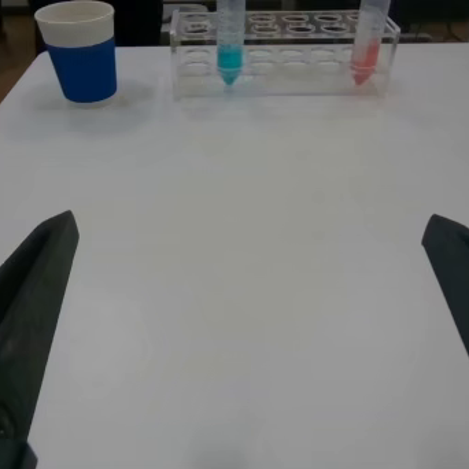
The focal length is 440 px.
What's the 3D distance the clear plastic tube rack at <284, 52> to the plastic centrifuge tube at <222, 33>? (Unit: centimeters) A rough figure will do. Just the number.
16
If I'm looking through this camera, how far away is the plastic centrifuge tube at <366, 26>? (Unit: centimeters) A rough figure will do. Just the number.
45
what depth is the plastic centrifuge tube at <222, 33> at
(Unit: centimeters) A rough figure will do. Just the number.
45
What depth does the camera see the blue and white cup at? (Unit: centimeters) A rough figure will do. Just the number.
42
